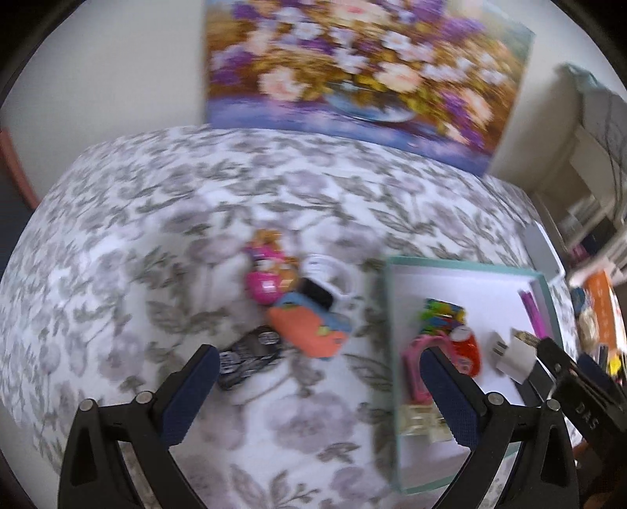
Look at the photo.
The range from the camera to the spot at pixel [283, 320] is 0.204 m.
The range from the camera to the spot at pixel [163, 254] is 0.245 m.
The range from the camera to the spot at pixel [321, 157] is 0.353 m.
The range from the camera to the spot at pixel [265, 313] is 0.226 m.
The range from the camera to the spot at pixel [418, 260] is 0.239 m.
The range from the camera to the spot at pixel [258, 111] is 0.366 m.
